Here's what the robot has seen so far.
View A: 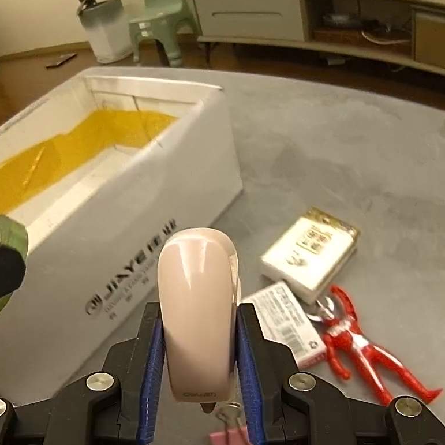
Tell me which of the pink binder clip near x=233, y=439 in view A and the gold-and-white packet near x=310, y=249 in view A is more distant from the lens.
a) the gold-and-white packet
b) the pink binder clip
a) the gold-and-white packet
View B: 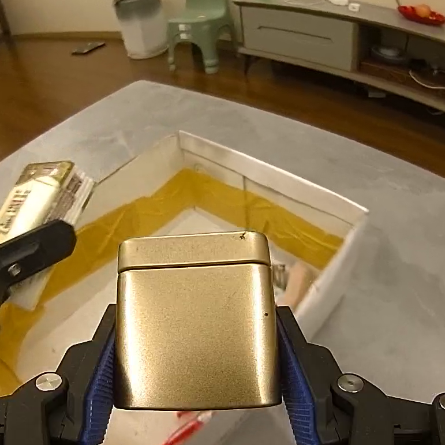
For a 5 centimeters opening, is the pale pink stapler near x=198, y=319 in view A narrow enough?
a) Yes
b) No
a) Yes
